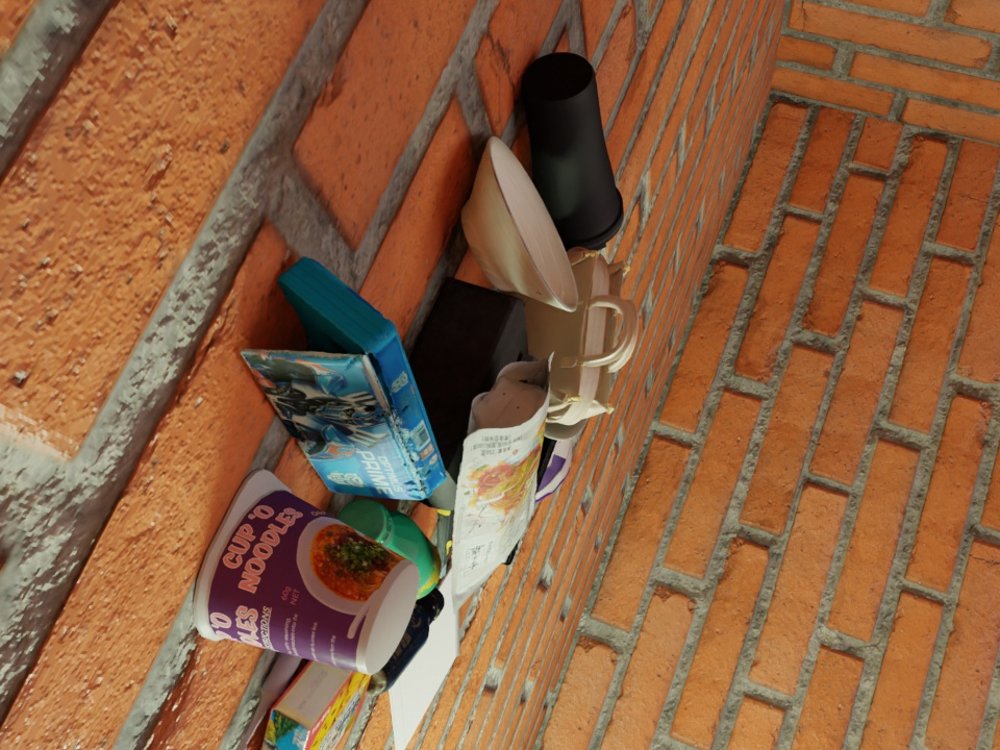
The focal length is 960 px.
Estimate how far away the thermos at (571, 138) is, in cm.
101.8
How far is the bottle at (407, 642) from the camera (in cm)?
103.3
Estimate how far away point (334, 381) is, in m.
0.659
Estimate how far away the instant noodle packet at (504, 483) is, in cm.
89.5
